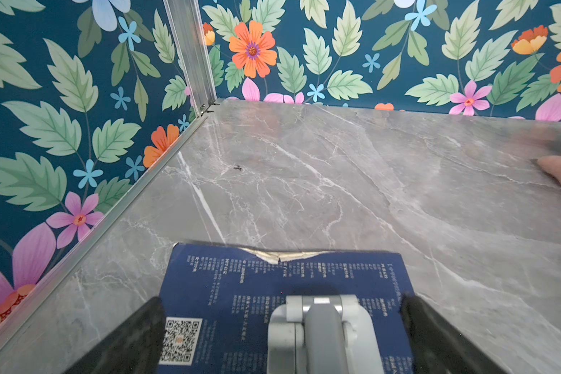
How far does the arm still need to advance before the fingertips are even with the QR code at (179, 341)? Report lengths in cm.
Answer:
3 centimeters or so.
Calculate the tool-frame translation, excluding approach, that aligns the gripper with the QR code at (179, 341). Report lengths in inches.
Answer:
Move the gripper 3 inches left and 3 inches down.
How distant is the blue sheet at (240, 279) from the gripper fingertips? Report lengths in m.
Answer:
My estimate: 0.10 meters.
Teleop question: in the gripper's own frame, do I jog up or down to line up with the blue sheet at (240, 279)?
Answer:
Go down.
